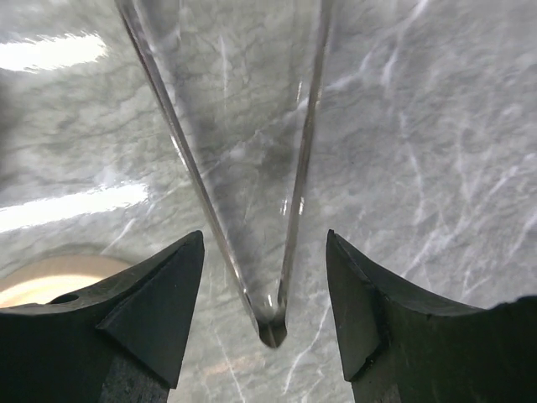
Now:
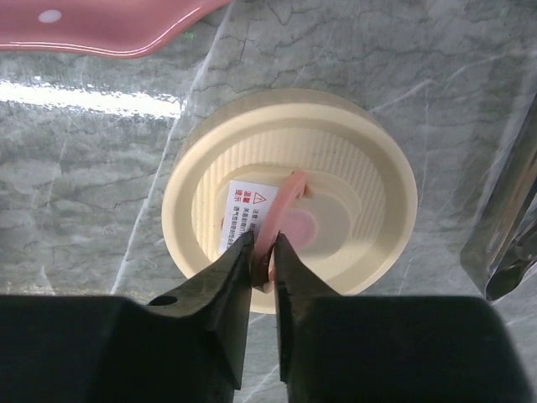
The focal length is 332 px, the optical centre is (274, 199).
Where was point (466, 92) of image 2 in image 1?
[166, 217]
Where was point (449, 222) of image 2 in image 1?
[225, 296]
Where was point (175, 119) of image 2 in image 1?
out of view
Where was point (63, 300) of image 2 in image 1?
on the gripper
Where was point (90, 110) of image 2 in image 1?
out of view
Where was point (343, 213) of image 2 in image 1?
hidden
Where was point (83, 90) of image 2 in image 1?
out of view
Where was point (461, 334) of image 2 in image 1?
on the gripper
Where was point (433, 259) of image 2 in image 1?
[233, 324]
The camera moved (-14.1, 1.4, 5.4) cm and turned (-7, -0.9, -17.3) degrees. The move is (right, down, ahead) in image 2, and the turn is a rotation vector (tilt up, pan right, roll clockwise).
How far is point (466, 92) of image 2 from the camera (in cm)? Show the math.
Match in image 1: (166, 217)
Lens distortion: small
Without the rotation = (166, 217) rotated by (7, 0.9, 17.3) degrees = (177, 145)
Disparity in x = 177 - 466 = -289 px
Pixels from centre = 177 - 274 = -97 px
Depth = (focal length * move right - pixels from centre * move ahead) / disparity = (332 * (-14.1) - (-97) * 5.4) / (-289) = (-4681.2 - (-523.8)) / (-289) = -4157.4 / (-289) = 14.4 cm
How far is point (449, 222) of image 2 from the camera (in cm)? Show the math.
Match in image 1: (225, 296)
Lens distortion: small
Without the rotation = (225, 296) rotated by (7, 0.9, 17.3) degrees = (211, 236)
Disparity in x = 211 - 449 = -238 px
Pixels from centre = 211 - 274 = -63 px
Depth = (focal length * move right - pixels from centre * move ahead) / disparity = (332 * (-14.1) - (-63) * 5.4) / (-238) = (-4681.2 - (-340.2)) / (-238) = -4341 / (-238) = 18.2 cm
